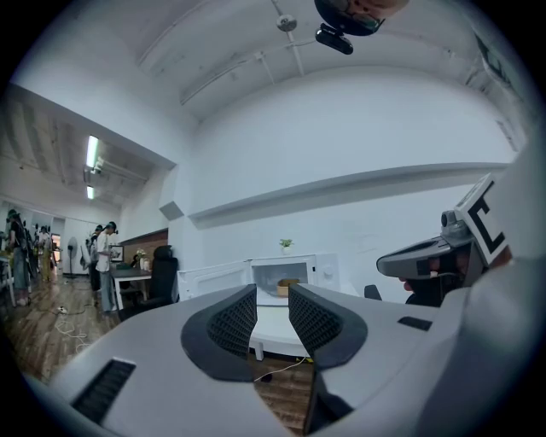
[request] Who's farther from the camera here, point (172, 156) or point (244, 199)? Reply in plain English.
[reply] Farther: point (172, 156)
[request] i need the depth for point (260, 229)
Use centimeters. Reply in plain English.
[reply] Roughly 113.3 centimetres from the viewpoint.
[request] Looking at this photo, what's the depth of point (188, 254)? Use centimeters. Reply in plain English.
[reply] Point (188, 254) sits about 126.7 centimetres away.
